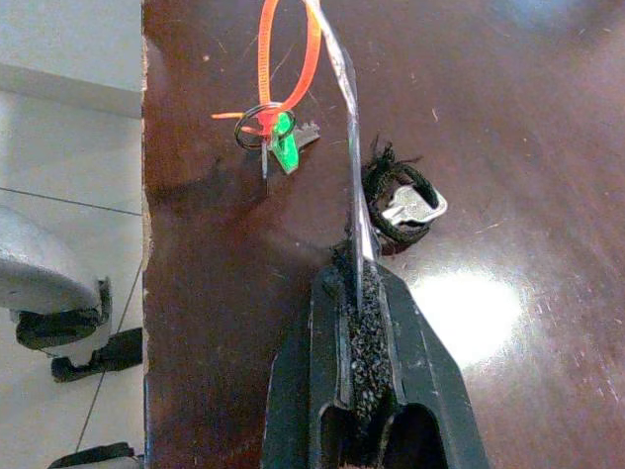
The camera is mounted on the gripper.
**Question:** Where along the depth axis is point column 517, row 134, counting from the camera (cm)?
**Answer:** 18.8 centimeters

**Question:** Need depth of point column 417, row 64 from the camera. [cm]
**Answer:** 19.5 centimeters

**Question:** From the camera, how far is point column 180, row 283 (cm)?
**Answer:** 12.5 centimeters

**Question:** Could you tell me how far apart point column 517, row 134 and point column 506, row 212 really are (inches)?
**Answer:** 1.9 inches

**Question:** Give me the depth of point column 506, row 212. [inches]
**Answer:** 6.4 inches

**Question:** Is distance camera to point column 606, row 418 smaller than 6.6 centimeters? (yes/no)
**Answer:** No

